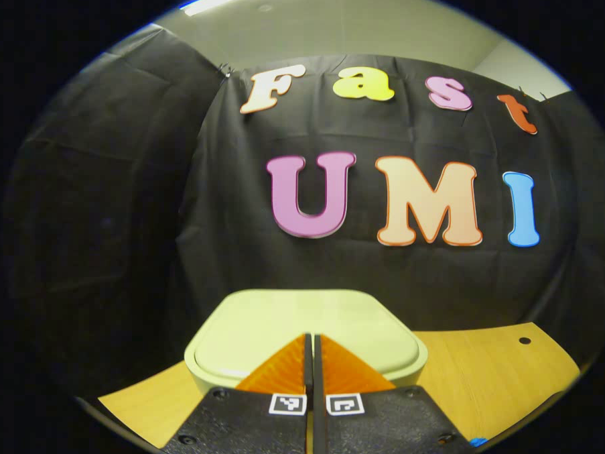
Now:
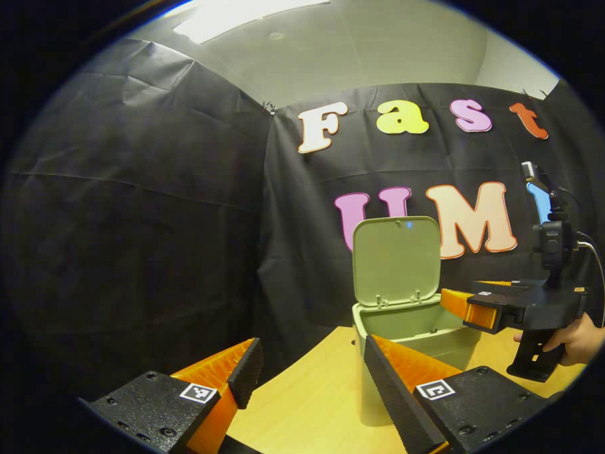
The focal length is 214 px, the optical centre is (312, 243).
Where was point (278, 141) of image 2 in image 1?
[224, 101]
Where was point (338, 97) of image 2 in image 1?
[300, 61]
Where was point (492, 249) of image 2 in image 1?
[451, 241]
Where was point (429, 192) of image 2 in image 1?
[380, 163]
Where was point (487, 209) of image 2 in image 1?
[450, 193]
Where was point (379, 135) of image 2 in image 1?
[332, 97]
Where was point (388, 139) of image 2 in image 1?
[342, 102]
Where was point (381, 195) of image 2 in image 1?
[320, 160]
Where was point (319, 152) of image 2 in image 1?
[261, 112]
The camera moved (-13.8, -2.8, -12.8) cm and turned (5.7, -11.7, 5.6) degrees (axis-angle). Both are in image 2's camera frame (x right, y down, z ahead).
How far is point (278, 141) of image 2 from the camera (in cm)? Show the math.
Match in image 1: (224, 101)
Lens distortion: too large to triangulate
Depth ≈ 97.9 cm
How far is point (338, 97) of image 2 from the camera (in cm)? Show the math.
Match in image 1: (300, 61)
Lens distortion: too large to triangulate
Depth ≈ 82.6 cm
